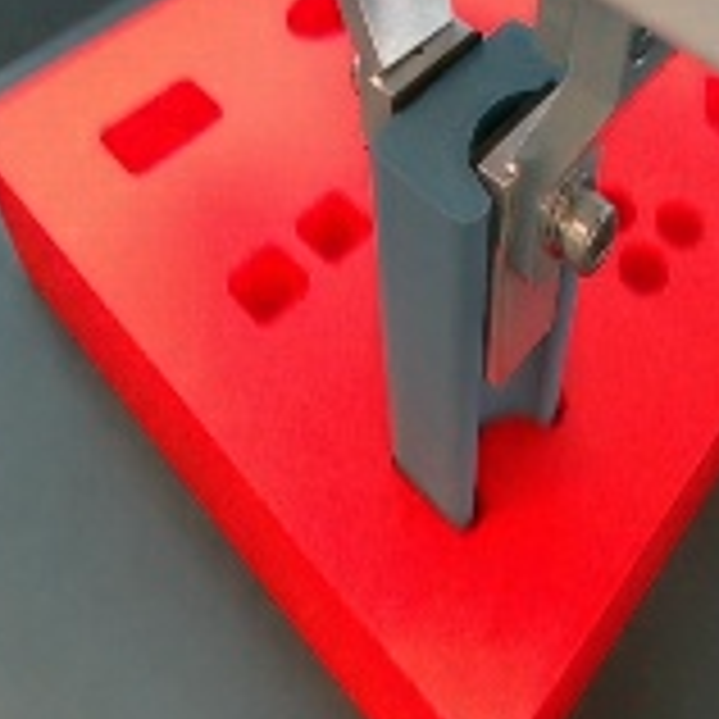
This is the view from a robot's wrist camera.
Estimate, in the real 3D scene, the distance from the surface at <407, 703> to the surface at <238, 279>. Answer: 10.2 cm
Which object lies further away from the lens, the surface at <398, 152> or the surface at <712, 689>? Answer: the surface at <712, 689>
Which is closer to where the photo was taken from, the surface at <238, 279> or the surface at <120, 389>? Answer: the surface at <238, 279>
